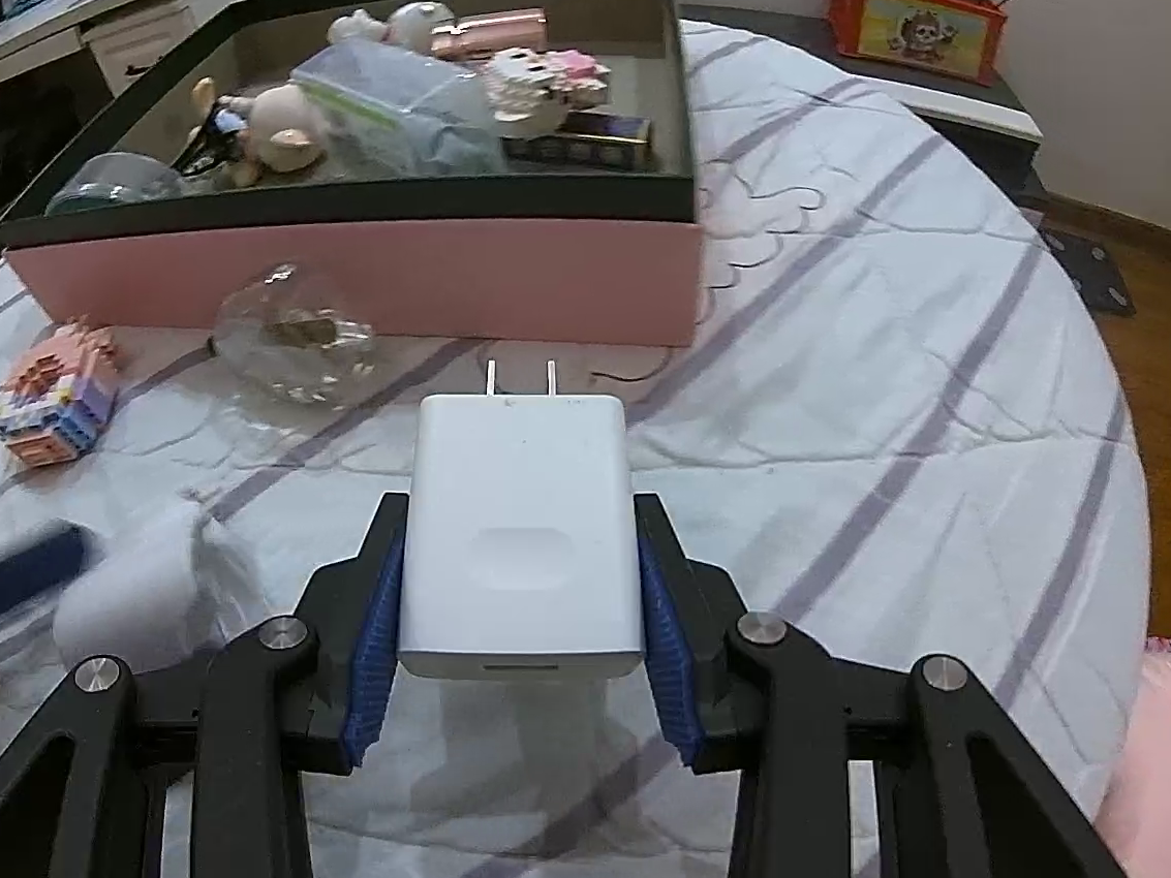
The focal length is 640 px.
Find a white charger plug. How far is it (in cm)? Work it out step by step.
Pixel: (524, 535)
Edges: (407, 520), (634, 520)
Size in the image = 634 − 407 = 227 px
Real size ≈ 3.8 cm
Depth = focal length × real size / size in the image = 640 × 3.8 / 227 = 10.7 cm
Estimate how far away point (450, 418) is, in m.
0.116
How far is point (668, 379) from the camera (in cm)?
18.0
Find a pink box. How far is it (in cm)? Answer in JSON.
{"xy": [364, 267], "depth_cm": 18.5}
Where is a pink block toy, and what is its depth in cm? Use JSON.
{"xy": [59, 396], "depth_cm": 17.8}
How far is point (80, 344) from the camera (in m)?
0.194
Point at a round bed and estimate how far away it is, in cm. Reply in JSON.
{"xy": [891, 370], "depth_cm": 16.9}
